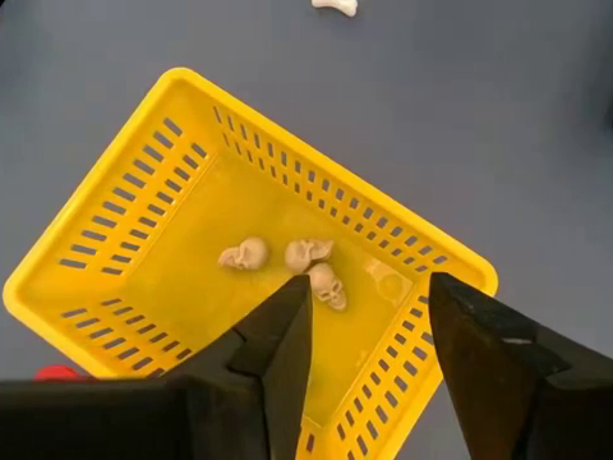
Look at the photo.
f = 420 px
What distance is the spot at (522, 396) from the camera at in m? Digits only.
0.061
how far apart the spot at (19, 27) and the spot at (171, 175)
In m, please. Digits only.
0.137
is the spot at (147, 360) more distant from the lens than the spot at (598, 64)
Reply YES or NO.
NO.
